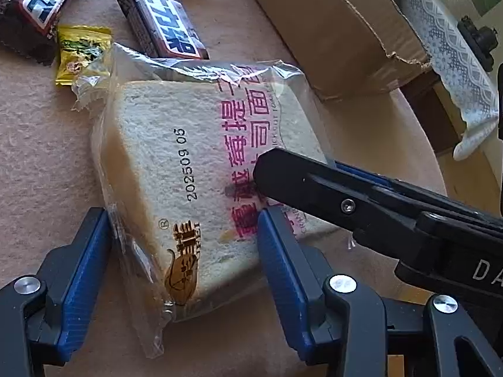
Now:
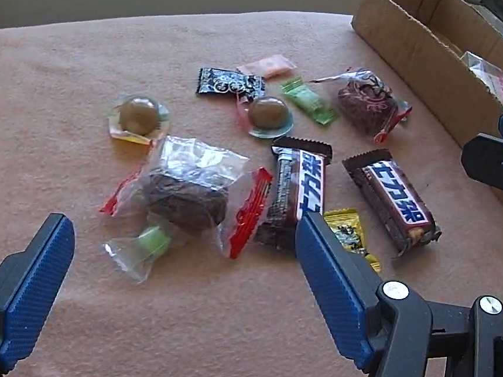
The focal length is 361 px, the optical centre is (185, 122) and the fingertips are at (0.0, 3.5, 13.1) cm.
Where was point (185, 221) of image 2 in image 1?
out of view
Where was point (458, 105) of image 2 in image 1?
out of view
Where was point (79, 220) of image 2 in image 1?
out of view
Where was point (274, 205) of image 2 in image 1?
out of view
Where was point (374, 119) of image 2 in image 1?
out of view
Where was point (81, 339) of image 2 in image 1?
out of view
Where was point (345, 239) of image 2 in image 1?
[81, 48]
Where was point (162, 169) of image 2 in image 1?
out of view
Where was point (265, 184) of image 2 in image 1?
out of view
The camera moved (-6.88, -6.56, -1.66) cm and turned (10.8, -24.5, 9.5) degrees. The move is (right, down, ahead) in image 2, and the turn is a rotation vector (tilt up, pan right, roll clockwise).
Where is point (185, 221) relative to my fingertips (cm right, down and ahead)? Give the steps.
In image 1: out of view, so can't triangulate
Depth: about 17.8 cm
Right of the camera = (x - centre x) * depth / focal length = (185 - 185) * 17.8 / 361 = 0.0 cm
Down from the camera = (y - centre y) * depth / focal length = (221 - 122) * 17.8 / 361 = 4.9 cm
From the fingertips = (right, down, depth) - fingertips = (0.0, 4.9, 17.8) - (0.0, 3.5, 13.1) = (0.0, 1.4, 4.7) cm
Would closing now pinch that exact spot? no
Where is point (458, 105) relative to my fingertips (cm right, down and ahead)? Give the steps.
In image 1: out of view, so can't triangulate
Depth: about 23.8 cm
Right of the camera: about 22.8 cm
Down from the camera: about -1.4 cm
From the fingertips = (right, down, depth) - fingertips = (22.8, -1.4, 23.8) - (0.0, 3.5, 13.1) = (22.8, -4.9, 10.7) cm
Would closing now pinch that exact spot? no
